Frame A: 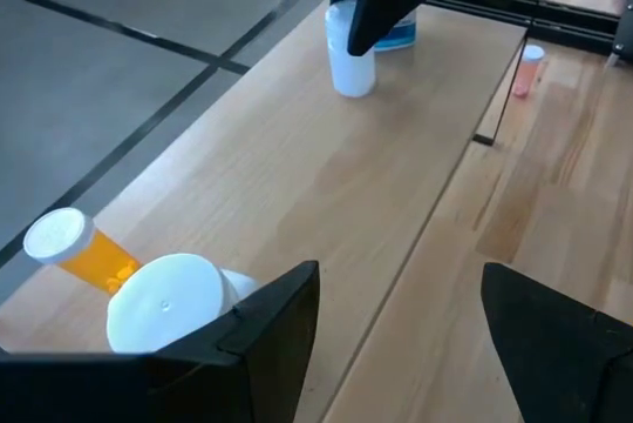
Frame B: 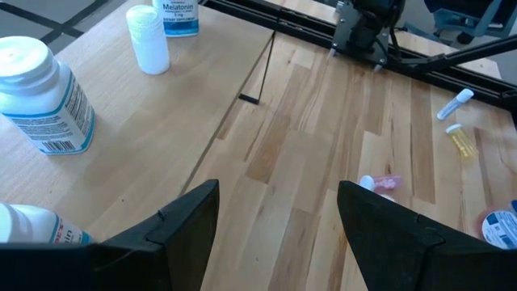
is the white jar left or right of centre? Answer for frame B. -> Left
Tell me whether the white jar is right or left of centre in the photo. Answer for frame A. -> Left
